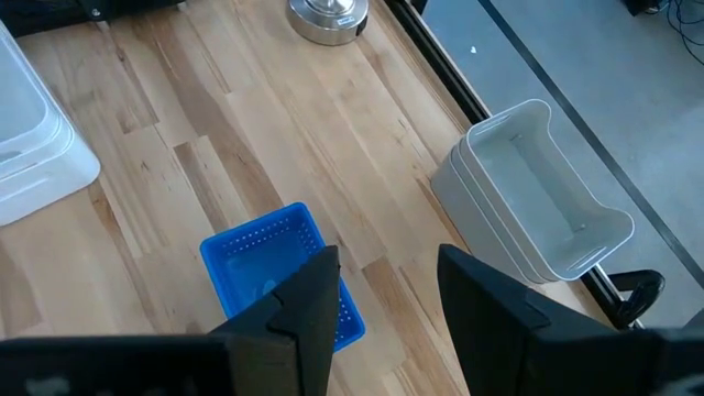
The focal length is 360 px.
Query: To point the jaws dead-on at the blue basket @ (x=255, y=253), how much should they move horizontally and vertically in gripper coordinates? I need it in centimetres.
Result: left by 13.2 cm, down by 15.3 cm
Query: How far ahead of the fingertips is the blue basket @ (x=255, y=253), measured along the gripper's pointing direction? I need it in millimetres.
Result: 277 mm
